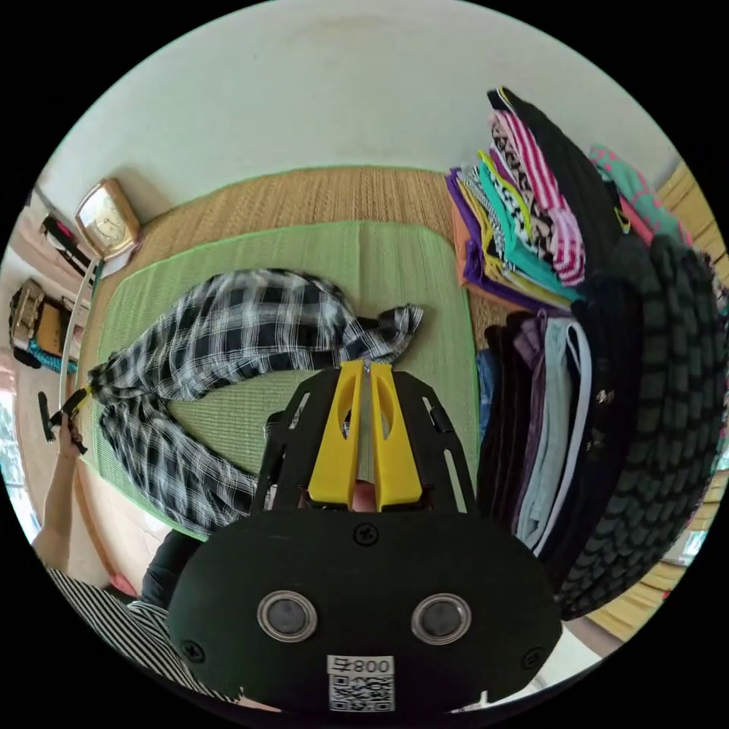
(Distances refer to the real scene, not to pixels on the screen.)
Question: What's the straight distance from point [256, 424] over to point [350, 304]?
Answer: 0.226 m

Question: Estimate the distance between the camera and point [306, 340].
Answer: 0.293 m

Question: Work out how far point [306, 340] is from point [465, 400].
Answer: 0.242 m

Question: Determine whether point [465, 400] is positioned at a distance of less than 0.5 m from the camera. Return a boolean.
Answer: true

Question: Guess how far point [553, 411] is from the lens.
Answer: 0.165 m

Question: Depth estimate for point [256, 424], please.
Answer: 0.280 m

Question: Guess how far point [484, 233] is from the lens.
Answer: 0.258 m

Question: What's the extra depth of point [350, 304] beyond point [388, 471]?
Answer: 0.240 m

